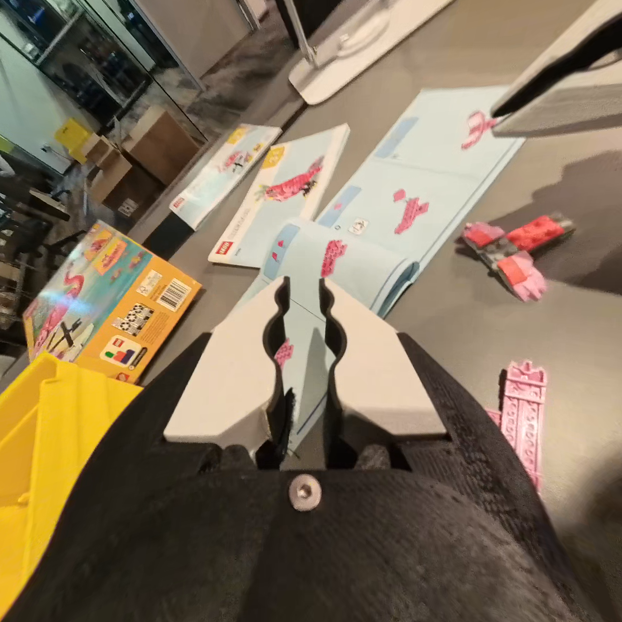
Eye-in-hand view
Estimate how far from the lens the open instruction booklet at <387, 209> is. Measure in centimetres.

24.2

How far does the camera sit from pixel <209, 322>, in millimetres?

295

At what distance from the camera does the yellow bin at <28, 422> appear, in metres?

0.243

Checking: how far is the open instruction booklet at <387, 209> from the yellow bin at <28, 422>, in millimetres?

376

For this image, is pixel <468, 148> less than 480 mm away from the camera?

Yep

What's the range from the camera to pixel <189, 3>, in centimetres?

286.4

